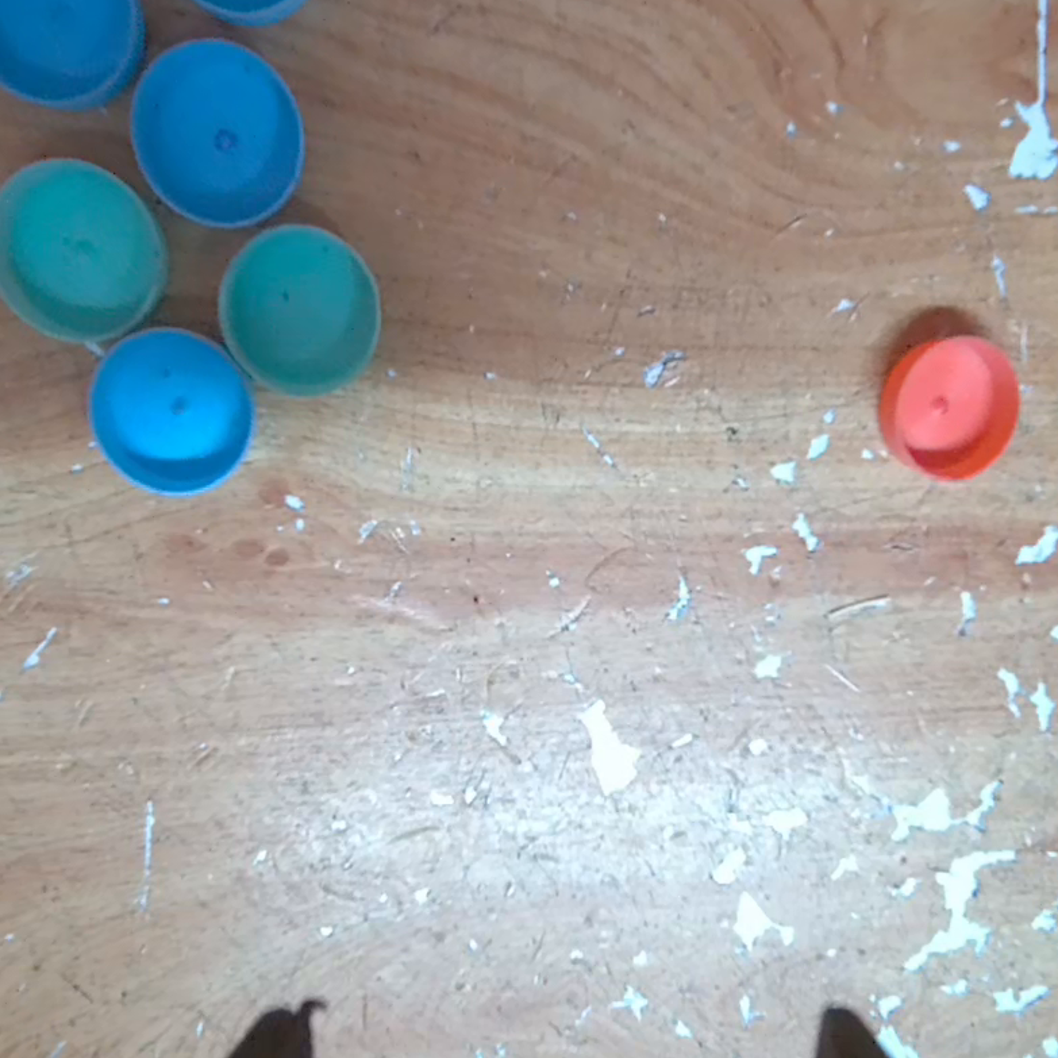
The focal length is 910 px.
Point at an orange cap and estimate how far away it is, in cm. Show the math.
Pixel: (947, 393)
Endpoints: (950, 337), (950, 480)
Span in the image = 480 - 337 = 143 px
Actual span ~ 2.7 cm
Distance = focal length * actual span / span in the image = 910 * 2.7 / 143 = 17.2 cm
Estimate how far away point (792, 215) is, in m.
0.17
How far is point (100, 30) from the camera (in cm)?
14.4
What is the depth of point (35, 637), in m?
0.17
